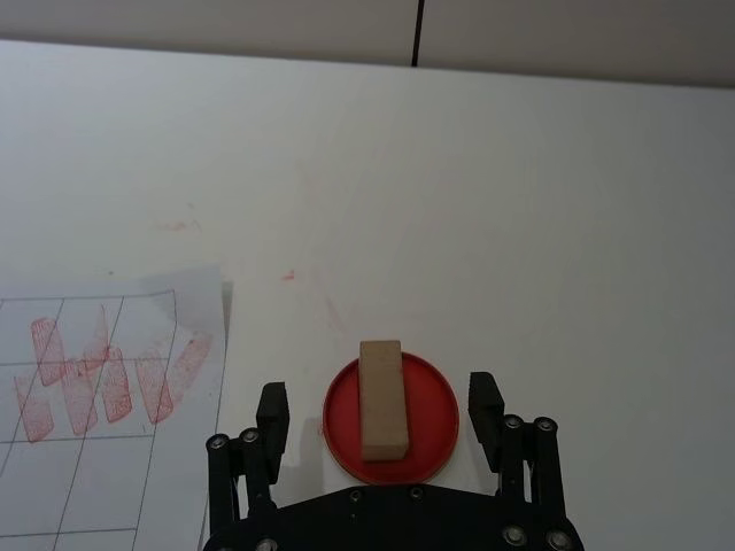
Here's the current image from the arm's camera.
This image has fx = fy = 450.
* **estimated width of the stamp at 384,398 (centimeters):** 2.1
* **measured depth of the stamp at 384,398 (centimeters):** 20.6
